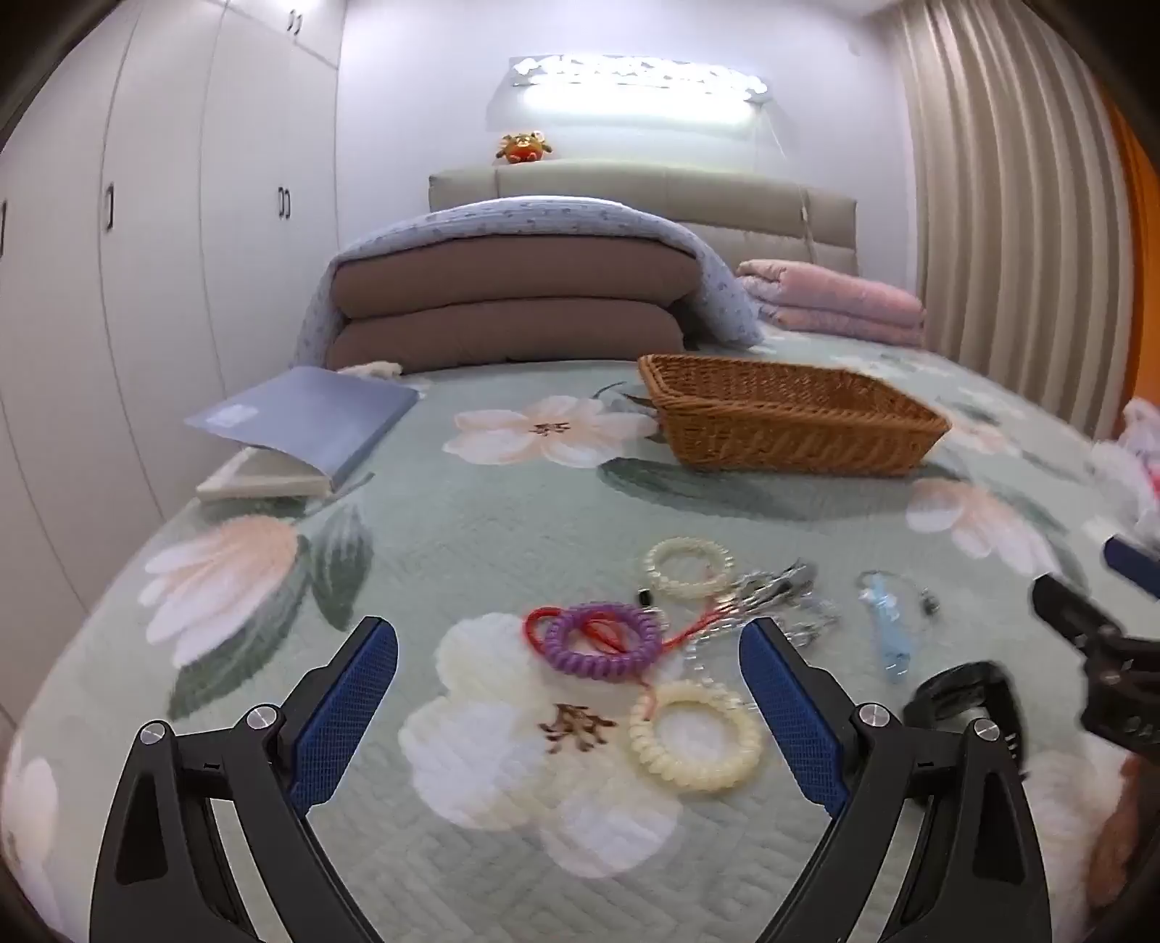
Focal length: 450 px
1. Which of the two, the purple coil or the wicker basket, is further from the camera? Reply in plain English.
the wicker basket
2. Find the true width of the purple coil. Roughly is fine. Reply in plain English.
Looks like 5 cm.
